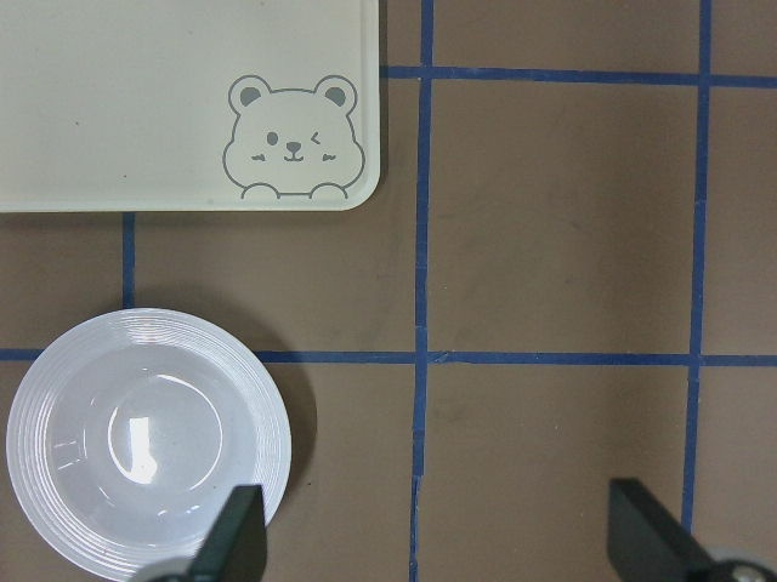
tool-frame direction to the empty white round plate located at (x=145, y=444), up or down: down
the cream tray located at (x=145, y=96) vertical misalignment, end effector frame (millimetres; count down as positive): -183
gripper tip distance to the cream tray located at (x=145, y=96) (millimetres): 429
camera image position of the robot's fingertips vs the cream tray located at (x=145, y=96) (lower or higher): lower
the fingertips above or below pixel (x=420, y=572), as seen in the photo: above
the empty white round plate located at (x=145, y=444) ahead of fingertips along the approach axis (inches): 12.0
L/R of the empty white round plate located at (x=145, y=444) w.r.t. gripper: left
